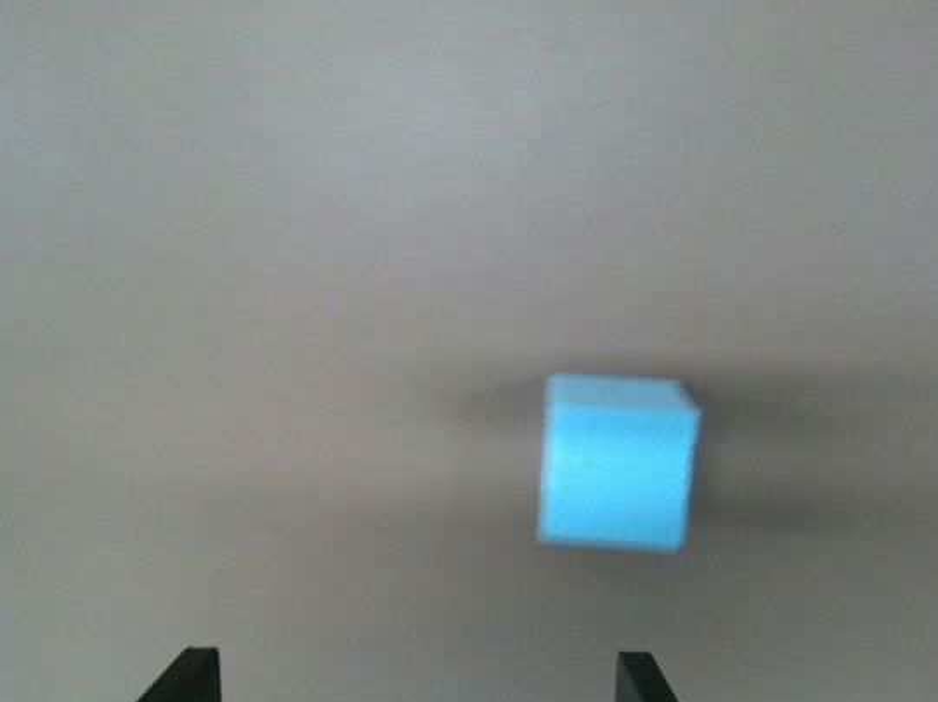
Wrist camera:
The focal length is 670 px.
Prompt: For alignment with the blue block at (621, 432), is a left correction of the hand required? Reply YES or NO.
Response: NO.

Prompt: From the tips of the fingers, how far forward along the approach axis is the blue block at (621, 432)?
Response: 3.7 in.

